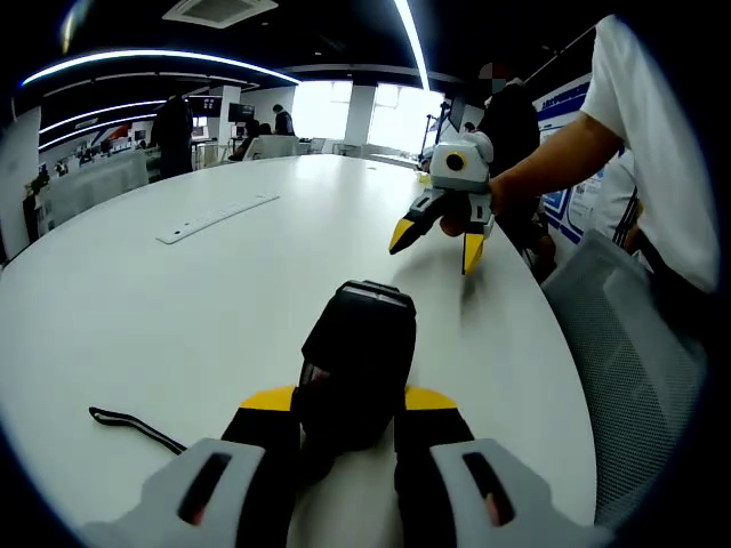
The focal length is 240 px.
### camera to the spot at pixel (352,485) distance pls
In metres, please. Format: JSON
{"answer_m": 0.097}

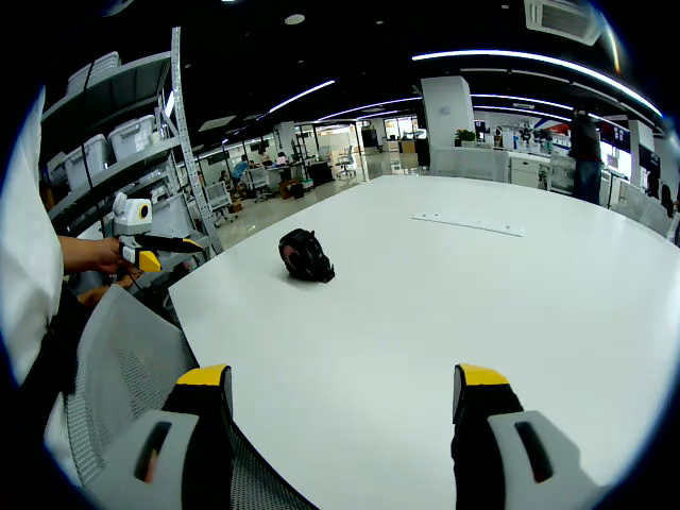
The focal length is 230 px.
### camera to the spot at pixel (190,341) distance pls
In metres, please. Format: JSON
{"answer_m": 0.303}

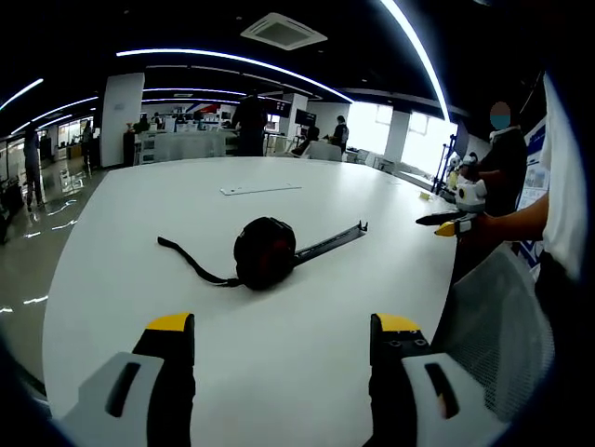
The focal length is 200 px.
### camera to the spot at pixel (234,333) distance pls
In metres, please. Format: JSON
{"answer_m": 0.187}

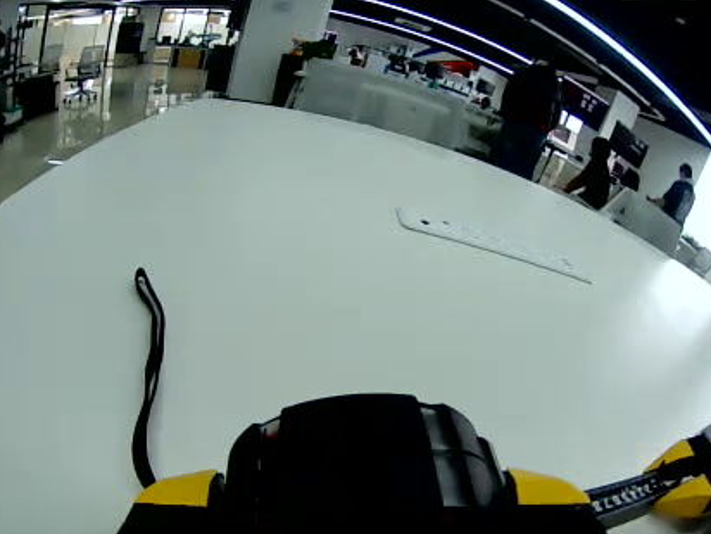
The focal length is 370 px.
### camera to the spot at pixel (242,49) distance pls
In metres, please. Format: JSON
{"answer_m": 4.089}

